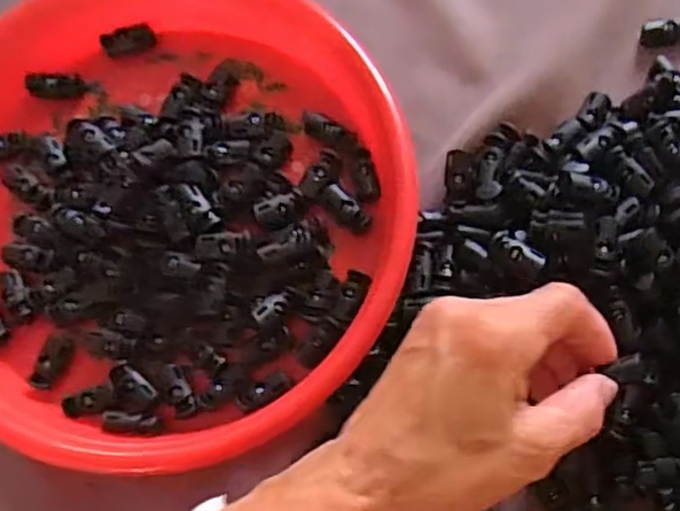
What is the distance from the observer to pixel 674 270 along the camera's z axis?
29.4cm

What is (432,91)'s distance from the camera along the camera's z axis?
0.386 metres

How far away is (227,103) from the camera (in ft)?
1.326

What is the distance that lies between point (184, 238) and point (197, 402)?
0.268 feet

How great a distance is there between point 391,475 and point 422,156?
0.199 m

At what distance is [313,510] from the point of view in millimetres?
220

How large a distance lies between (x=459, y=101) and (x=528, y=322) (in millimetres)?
186

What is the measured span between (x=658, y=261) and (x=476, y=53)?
15.8 centimetres

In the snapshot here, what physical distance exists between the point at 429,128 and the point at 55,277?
0.206m

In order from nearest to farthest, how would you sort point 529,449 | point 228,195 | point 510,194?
point 529,449
point 510,194
point 228,195

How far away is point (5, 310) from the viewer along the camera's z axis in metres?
0.395

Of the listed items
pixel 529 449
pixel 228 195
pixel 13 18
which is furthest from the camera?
pixel 13 18

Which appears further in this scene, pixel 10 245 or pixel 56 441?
pixel 10 245

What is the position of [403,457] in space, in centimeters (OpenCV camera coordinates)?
(2.1, 6.6, 21.6)

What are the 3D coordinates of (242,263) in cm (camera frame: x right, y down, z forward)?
(-4.5, 0.7, 36.6)

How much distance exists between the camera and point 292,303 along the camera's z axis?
357 mm

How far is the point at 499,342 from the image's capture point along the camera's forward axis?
217 millimetres

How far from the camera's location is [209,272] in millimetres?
364

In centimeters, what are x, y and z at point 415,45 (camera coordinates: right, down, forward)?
(4.6, -11.2, 40.1)

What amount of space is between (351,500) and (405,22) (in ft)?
0.924

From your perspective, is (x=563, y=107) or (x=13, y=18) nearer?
(x=563, y=107)

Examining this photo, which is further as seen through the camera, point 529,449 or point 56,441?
point 56,441

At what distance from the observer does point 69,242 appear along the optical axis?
0.392m
